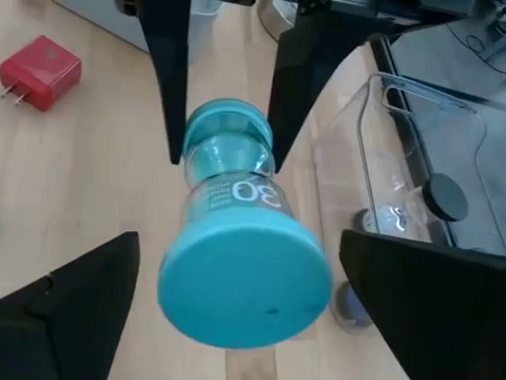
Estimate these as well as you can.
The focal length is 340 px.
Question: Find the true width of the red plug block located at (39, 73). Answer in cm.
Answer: 6.0 cm

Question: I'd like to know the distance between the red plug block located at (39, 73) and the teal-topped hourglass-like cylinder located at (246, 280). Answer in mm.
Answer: 296 mm

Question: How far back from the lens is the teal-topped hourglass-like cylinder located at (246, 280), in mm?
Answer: 79 mm

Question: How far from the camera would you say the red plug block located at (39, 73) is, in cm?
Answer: 29.7 cm

